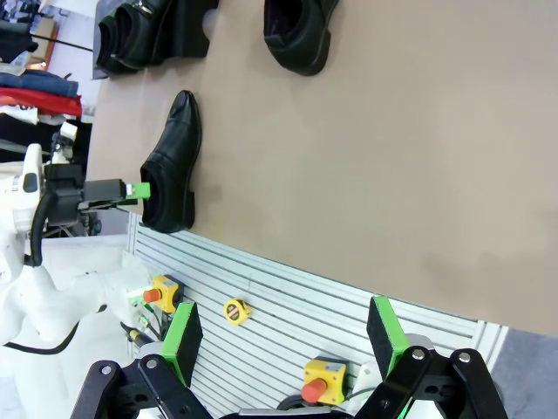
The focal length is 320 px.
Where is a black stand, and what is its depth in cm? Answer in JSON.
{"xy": [193, 36], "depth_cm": 52.7}
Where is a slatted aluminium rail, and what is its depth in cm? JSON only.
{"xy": [288, 297], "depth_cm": 64.3}
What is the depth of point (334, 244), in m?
0.439
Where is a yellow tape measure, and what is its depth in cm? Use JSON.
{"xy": [234, 309], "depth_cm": 70.1}
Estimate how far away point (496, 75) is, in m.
0.302
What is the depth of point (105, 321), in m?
1.930
